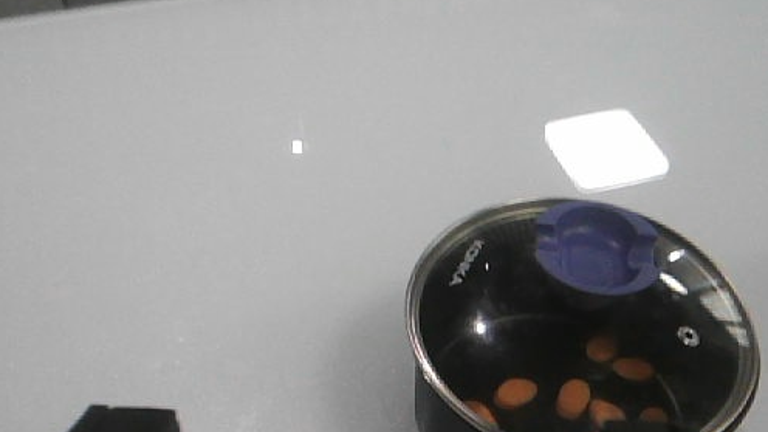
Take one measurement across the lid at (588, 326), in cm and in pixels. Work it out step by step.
Physical span ≈ 17.0 cm
Endpoints: (419, 360), (737, 297)
Apparent span = √((737 − 419)² + (360 − 297)²) = 324 px
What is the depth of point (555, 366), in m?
0.421
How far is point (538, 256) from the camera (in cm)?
35.0
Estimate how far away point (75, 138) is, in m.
0.629
